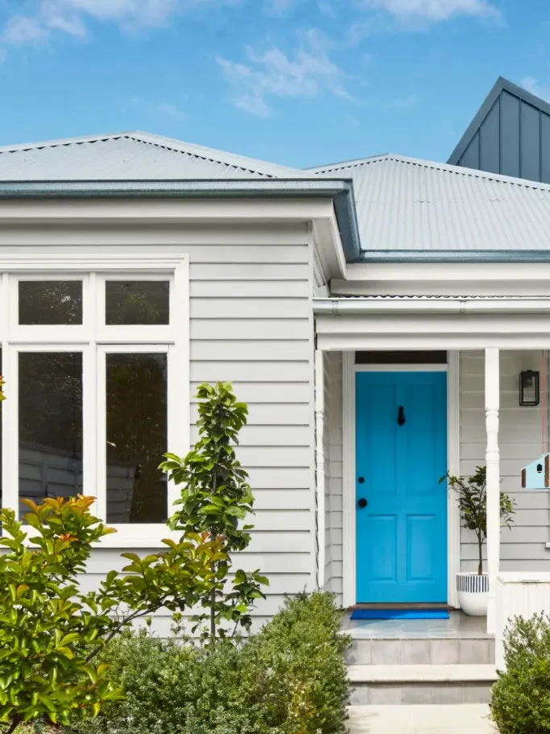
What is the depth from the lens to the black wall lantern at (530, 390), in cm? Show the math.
Opposite edges: (529, 370), (529, 406)
Actual size parallel to the image plane ≈ 31.2 cm
Size in the image = 406 - 370 = 36 px
Focal length ≈ 990 px
Depth = focal length × actual size / size in the image = 990 × 31.2 / 36 = 858.0 cm
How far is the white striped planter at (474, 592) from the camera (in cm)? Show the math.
Opposite edges: (472, 572), (472, 615)
Actual size parallel to the image plane ≈ 34.9 cm
Size in the image = 615 - 572 = 43 px
Depth = focal length × actual size / size in the image = 990 × 34.9 / 43 = 803.5 cm
